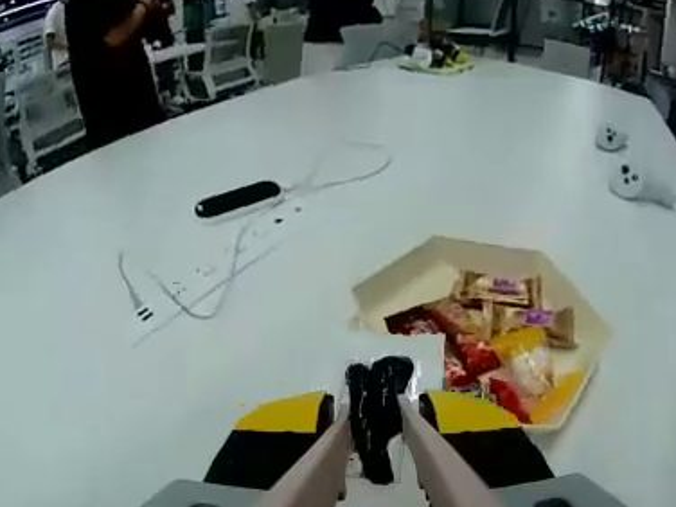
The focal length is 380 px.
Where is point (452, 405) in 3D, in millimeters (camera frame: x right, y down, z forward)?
(30, 41, 93)

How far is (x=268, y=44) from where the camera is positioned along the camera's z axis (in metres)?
4.009

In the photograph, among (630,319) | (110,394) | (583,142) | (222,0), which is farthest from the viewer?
(222,0)

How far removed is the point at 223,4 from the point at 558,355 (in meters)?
5.208

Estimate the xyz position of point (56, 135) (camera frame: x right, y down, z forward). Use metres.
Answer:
(-1.863, -0.698, 1.899)

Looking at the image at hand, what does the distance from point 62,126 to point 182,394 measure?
2.538 m

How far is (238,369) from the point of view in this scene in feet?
0.944

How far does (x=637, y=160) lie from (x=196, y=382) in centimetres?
85.8

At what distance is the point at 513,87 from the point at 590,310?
106.4cm

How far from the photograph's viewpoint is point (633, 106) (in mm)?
1016

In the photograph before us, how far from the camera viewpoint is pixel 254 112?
852 millimetres

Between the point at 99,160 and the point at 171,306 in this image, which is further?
the point at 99,160

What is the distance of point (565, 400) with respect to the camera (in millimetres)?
215

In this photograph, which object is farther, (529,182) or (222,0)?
(222,0)

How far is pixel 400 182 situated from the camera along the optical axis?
53.2cm

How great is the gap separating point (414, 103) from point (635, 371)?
0.796 metres

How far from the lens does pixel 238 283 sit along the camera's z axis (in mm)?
370

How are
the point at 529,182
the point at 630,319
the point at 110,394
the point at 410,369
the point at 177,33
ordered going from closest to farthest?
the point at 410,369
the point at 110,394
the point at 630,319
the point at 529,182
the point at 177,33

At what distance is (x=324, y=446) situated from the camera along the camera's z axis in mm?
83

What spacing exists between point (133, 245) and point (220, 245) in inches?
4.69

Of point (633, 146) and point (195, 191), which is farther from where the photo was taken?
point (633, 146)

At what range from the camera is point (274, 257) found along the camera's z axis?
40.0cm

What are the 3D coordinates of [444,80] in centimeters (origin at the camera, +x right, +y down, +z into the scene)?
(34.7, -56.7, 112.2)
